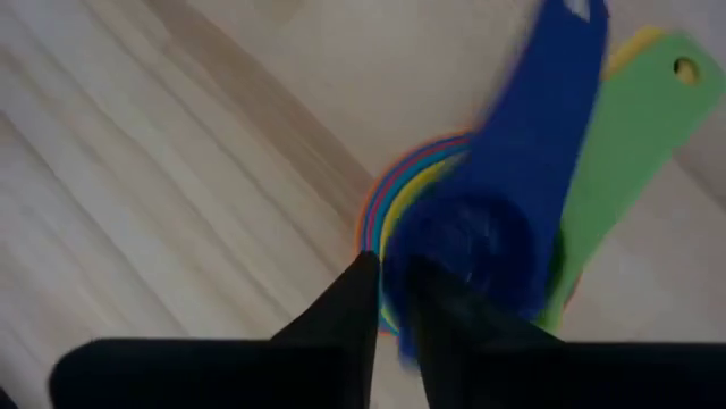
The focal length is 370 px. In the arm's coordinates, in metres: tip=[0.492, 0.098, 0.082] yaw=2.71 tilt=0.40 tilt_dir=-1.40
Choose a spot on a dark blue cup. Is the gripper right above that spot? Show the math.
Dark blue cup: pixel (482, 243)
Going straight down, the gripper lands at: (423, 241)
Error right in the image ≈ 0.025 m
Error up in the image ≈ 0.007 m
Image right, in the arm's axes = (cos(yaw), sin(yaw)) = (cos(2.71), sin(2.71)) = (-0.908, 0.418)
Image up, in the arm's axes = (-sin(yaw), cos(yaw)) = (-0.418, -0.908)
Move = error right × image right + error up × image up = 0.025 × (-0.908, 0.418) + 0.007 × (-0.418, -0.908) = (-0.026, 0.004) m
Target = tip + move = (0.492, 0.098) + (-0.026, 0.004) = (0.466, 0.102) m
Length of the move = √((-0.026)² + 0.004²) = 0.026 m
Lined up (within 0.02 m)? 0.026 ≥ 0.02, so no
